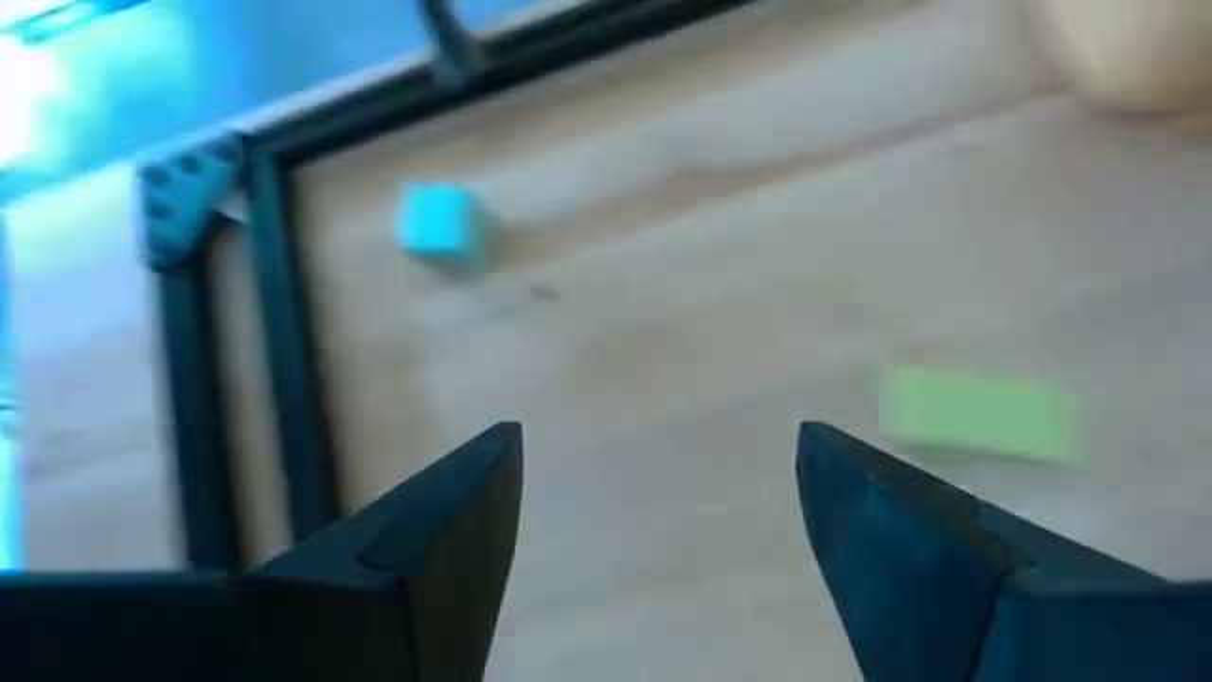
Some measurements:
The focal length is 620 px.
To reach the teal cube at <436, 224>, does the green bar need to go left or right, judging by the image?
left
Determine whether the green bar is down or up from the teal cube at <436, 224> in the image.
down
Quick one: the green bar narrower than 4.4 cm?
yes
